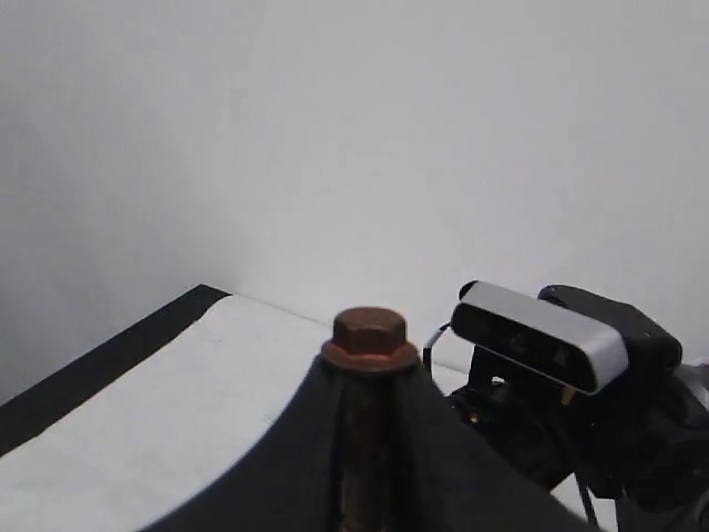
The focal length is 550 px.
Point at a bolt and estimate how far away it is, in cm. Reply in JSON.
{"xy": [370, 338], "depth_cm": 10.7}
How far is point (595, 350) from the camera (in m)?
0.221
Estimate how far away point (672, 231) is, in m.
0.601
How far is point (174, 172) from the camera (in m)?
0.779
